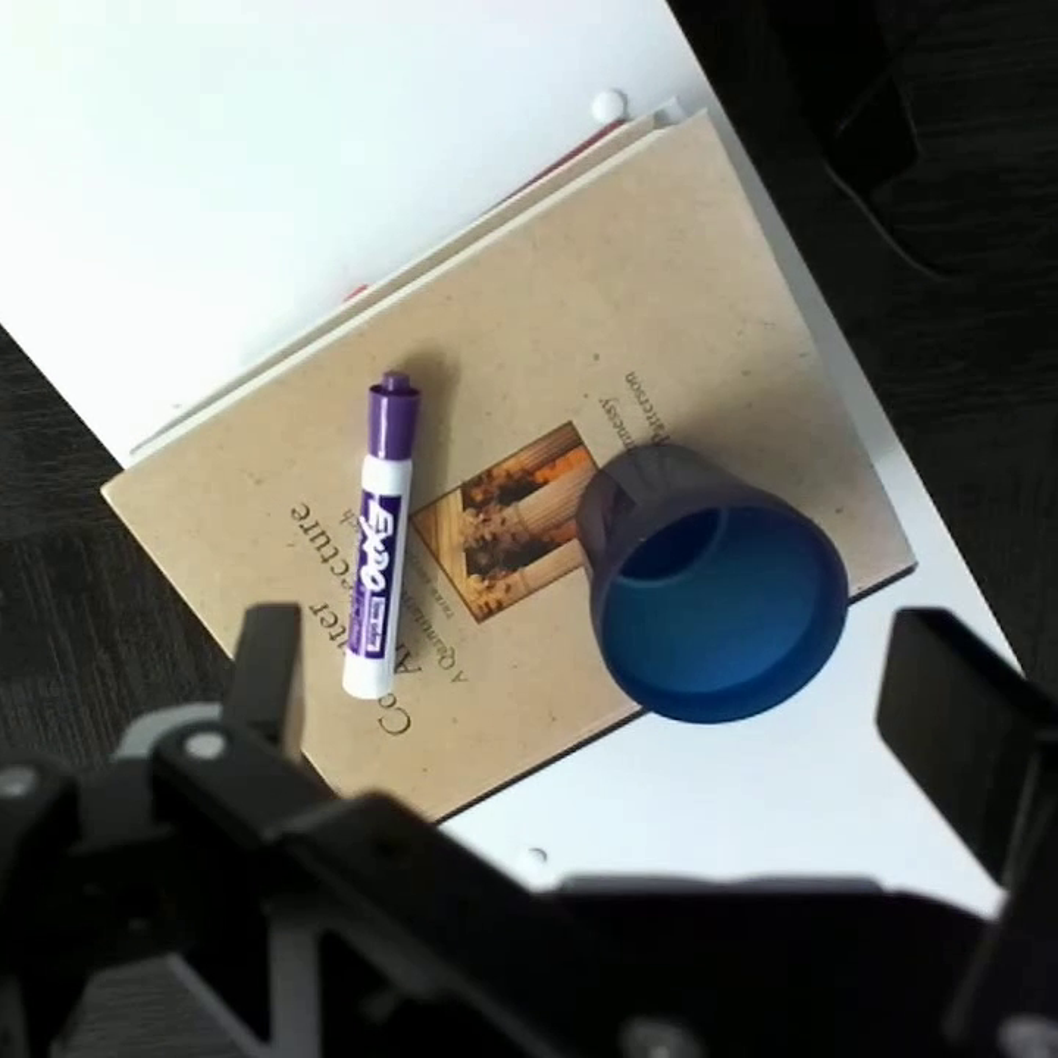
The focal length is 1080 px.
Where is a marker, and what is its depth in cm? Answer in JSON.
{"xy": [382, 537], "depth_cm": 37.8}
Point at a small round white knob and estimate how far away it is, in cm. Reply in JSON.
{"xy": [607, 105], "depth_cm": 43.6}
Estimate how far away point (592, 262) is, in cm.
36.3
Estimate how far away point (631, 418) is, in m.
0.39
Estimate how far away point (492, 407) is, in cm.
38.1
